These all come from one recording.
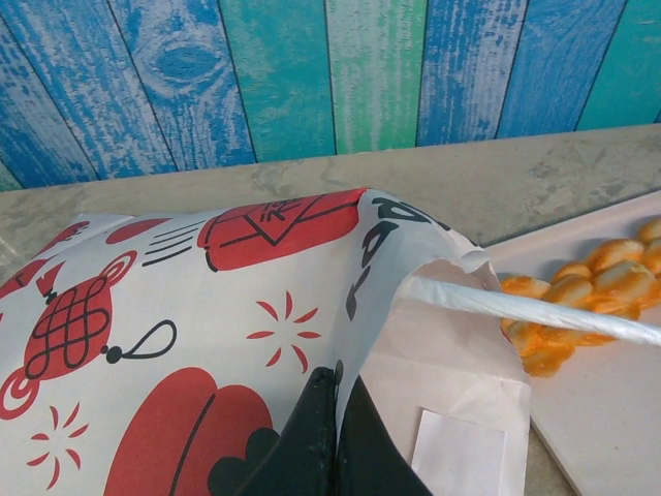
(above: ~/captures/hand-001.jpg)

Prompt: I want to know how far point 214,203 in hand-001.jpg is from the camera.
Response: 42.1 cm.

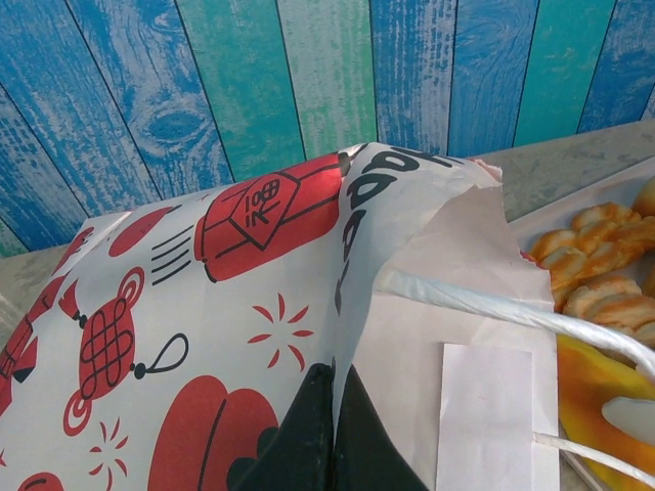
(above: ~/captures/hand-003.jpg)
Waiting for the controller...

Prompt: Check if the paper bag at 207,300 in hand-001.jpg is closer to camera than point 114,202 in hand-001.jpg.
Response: Yes.

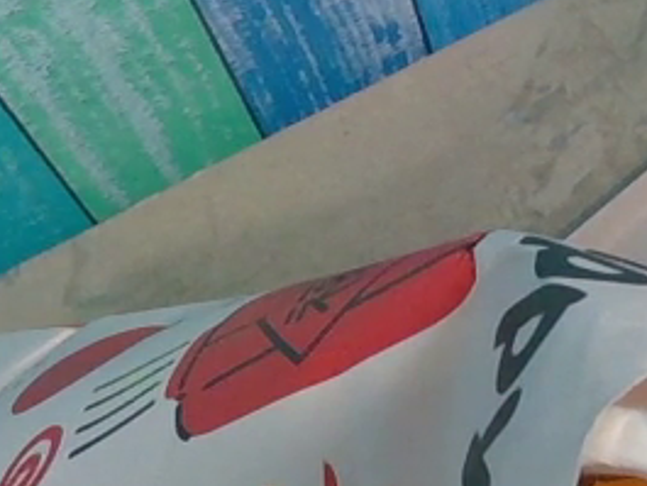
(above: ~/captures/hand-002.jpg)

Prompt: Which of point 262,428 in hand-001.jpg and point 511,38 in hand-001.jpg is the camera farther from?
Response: Point 511,38 in hand-001.jpg.

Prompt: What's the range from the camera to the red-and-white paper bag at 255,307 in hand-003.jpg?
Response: 13.2 cm.

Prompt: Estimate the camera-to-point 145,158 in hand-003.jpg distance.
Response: 47.1 cm.

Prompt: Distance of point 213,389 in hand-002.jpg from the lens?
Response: 17.1 cm.

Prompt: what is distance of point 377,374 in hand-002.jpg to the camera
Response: 14.6 cm.

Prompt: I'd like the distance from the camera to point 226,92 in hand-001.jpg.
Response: 41.8 cm.

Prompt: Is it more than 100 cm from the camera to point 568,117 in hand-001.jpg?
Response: No.

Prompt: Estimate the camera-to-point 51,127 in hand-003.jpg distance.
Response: 42.9 cm.

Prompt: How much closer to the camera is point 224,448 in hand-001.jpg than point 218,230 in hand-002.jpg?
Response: 33.2 cm.

